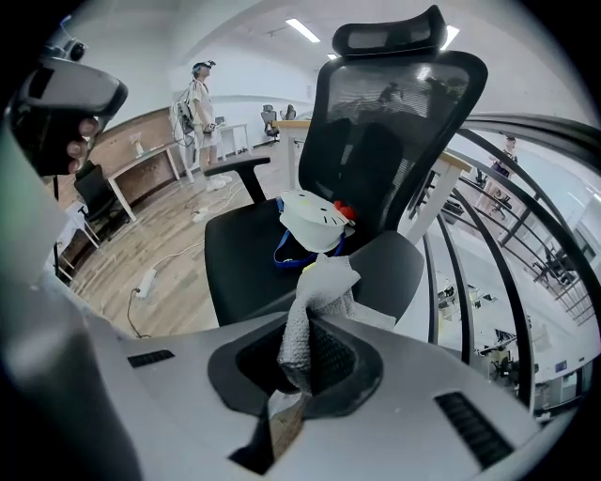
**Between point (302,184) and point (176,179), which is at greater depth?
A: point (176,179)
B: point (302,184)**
A: point (176,179)

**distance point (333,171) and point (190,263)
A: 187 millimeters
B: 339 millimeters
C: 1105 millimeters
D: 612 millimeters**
C: 1105 millimeters

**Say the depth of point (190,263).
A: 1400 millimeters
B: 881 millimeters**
B: 881 millimeters

